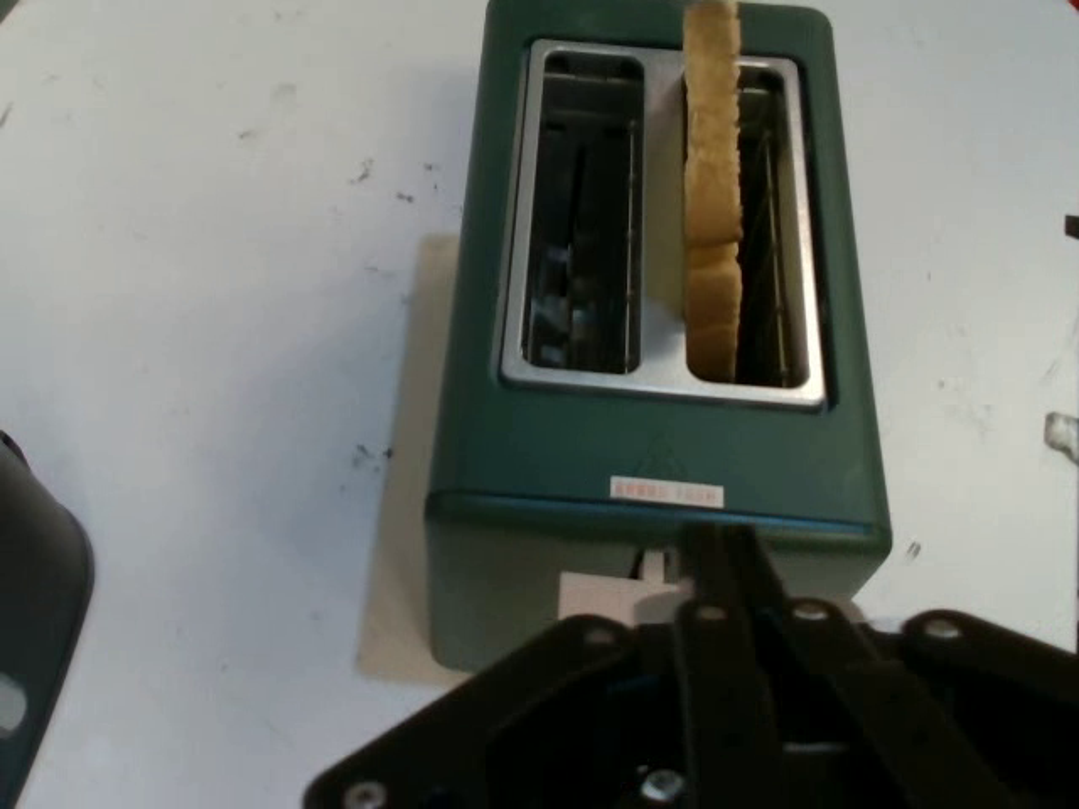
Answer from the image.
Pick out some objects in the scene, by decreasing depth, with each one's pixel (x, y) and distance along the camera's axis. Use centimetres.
- black plastic object: [46, 558], 38.1 cm
- bread slice: [710, 29], 28.6 cm
- bread slice: [713, 277], 28.5 cm
- green toaster: [577, 433], 28.1 cm

